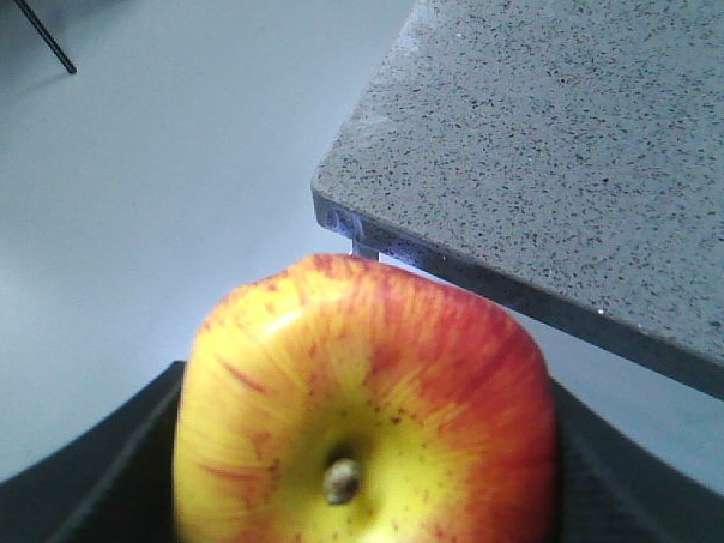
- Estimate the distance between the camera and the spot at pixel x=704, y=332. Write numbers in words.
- twenty-eight centimetres
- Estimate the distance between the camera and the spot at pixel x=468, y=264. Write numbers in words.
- thirty centimetres
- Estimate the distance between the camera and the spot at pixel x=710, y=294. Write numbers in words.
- twenty-nine centimetres
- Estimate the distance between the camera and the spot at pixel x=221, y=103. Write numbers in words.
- one hundred forty-one centimetres
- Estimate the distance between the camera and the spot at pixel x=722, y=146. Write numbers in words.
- thirty-three centimetres
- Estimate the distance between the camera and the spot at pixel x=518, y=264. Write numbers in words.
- thirty centimetres
